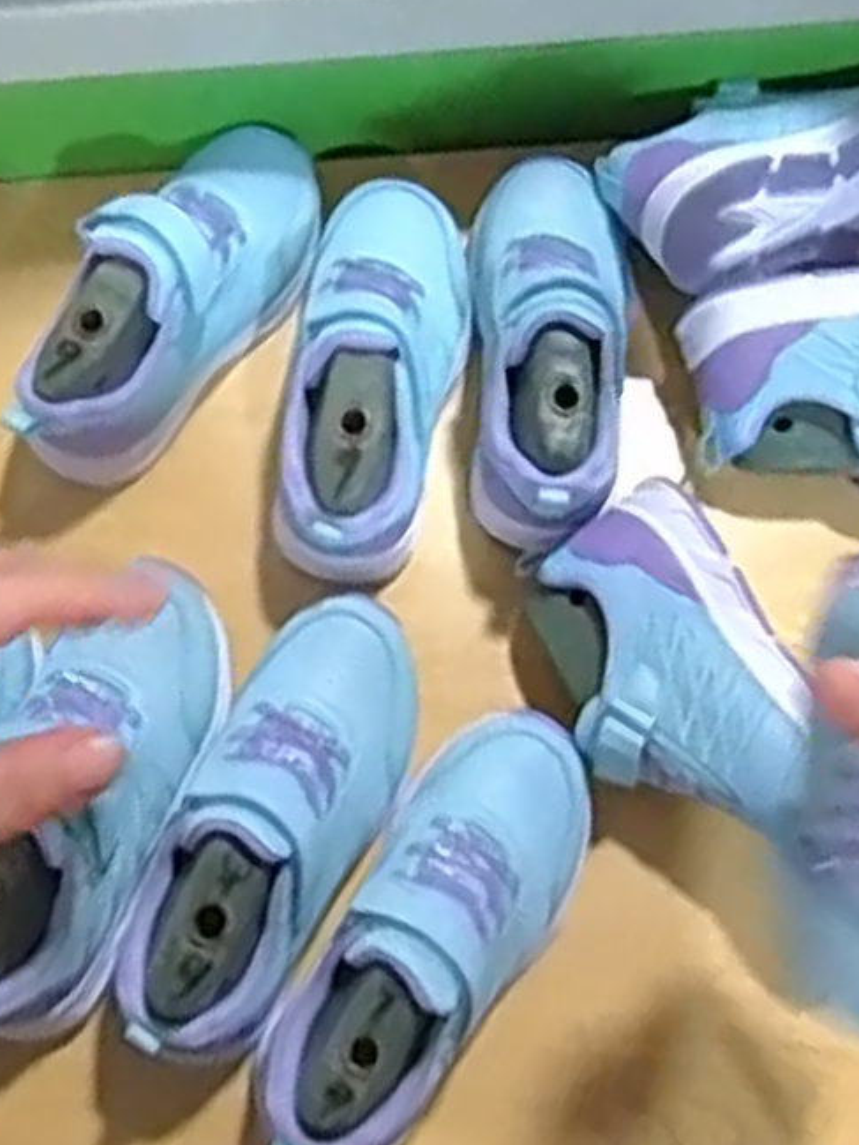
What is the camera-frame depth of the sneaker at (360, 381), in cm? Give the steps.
Edges: (425, 188), (310, 577)
Physical size across the line of sight ≈ 17.4 cm
Apparent size = √((425 - 310)² + (577 - 188)²) = 406 px
Focal length ≈ 1400 px
Distance from the camera = focal length × physical size / apparent size = 1400 × 17.4 / 406 = 60.0 cm
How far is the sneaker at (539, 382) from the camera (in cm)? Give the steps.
Edges: (542, 156), (542, 557)
Physical size across the line of sight ≈ 17.4 cm
Apparent size = 557 - 156 = 401 px
Distance from the camera = focal length × physical size / apparent size = 1400 × 17.4 / 401 = 60.7 cm
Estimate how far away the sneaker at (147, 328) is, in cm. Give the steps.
Edges: (299, 144), (26, 445)
Physical size across the line of sight ≈ 17.8 cm
Apparent size = √((299 - 26)² + (445 - 144)²) = 406 px
Distance from the camera = focal length × physical size / apparent size = 1400 × 17.8 / 406 = 61.4 cm
